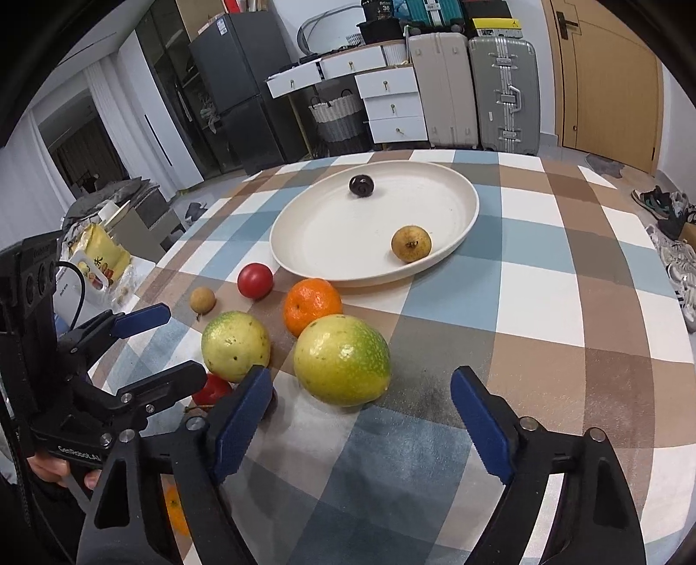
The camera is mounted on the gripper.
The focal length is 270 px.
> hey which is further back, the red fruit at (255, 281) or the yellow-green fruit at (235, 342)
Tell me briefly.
The red fruit, it's more distant.
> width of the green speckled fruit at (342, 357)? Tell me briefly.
Roughly 0.047 m.
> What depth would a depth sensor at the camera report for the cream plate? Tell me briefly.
Depth: 0.258 m.
